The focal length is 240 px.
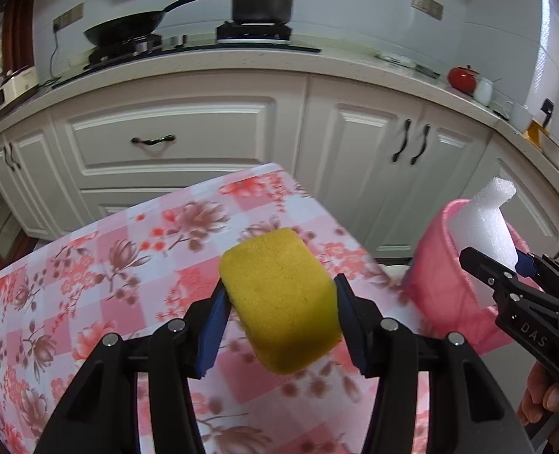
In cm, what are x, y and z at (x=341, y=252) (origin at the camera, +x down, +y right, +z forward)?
(3.4, 8.2, 30.4)

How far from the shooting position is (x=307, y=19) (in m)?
0.69

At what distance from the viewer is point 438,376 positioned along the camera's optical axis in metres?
0.05

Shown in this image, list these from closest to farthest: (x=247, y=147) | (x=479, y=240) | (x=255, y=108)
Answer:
(x=479, y=240) → (x=255, y=108) → (x=247, y=147)

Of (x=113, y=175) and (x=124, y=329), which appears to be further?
(x=113, y=175)

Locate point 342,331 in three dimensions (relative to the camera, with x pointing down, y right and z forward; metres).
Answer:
(0.046, 0.028, 0.095)

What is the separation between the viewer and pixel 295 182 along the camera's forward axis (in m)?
0.40

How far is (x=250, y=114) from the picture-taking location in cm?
47.9

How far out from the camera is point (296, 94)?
0.45 metres

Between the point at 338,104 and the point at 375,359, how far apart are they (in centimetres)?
52.0

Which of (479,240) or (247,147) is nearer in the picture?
(479,240)

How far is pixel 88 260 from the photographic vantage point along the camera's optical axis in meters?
0.25

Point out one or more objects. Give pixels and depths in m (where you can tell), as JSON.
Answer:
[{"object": "yellow sponge", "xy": [280, 299], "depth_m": 0.103}, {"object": "black pan", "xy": [127, 27]}, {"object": "red apple-shaped jar", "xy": [461, 79], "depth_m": 0.595}, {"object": "foam", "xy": [484, 230], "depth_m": 0.125}, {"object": "bin", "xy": [438, 275], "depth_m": 0.237}, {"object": "pink flowered cloth", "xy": [92, 260], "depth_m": 0.253}]

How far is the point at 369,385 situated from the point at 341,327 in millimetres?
159

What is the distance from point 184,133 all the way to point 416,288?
56.5 cm

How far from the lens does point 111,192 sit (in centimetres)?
61.7

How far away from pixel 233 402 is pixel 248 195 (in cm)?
28.8

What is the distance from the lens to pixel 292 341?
0.09 meters
